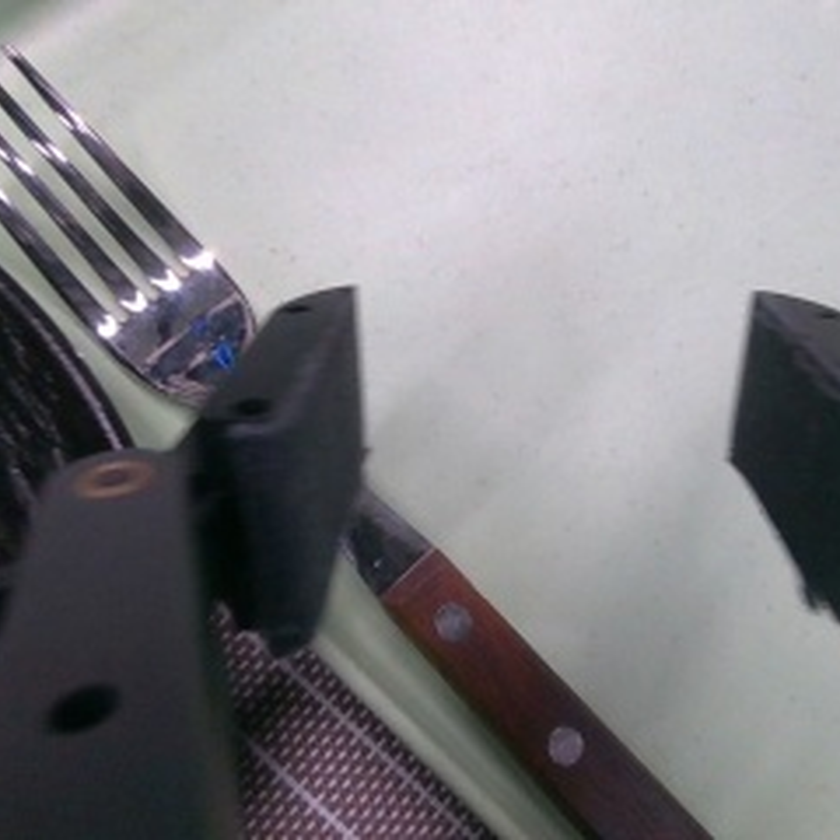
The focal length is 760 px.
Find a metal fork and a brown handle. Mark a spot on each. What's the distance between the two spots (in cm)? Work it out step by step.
Metal fork: at (173, 327), depth ~ 13.5 cm
Brown handle: at (617, 803), depth ~ 12.3 cm
Difference in the image plane ~ 11.0 cm
Depth difference = 13.5 - 12.3 = 1.2 cm
Straight-line distance = sqrt(difference in the image plane**2 + depth difference**2) = sqrt(11.0**2 + 1.2**2) = 11.1 cm
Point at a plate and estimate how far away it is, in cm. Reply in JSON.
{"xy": [565, 169], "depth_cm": 15.4}
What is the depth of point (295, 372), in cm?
8.6
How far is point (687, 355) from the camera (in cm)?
15.1
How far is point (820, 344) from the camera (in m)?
0.093
